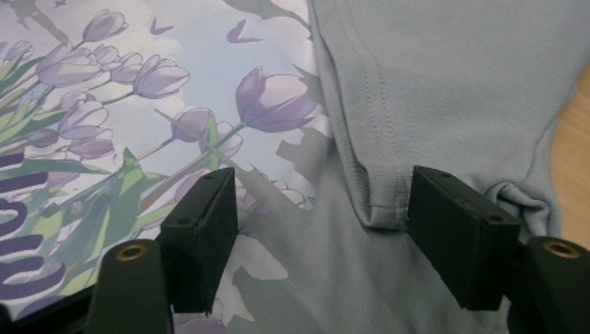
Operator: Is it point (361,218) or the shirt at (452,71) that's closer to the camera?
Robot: point (361,218)
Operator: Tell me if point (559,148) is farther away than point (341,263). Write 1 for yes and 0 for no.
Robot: 1
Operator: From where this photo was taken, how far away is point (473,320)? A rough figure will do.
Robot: 81 mm
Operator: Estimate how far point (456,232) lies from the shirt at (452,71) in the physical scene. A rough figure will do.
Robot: 77 mm
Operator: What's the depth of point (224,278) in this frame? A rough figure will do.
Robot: 85 mm
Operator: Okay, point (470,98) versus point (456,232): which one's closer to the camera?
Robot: point (456,232)
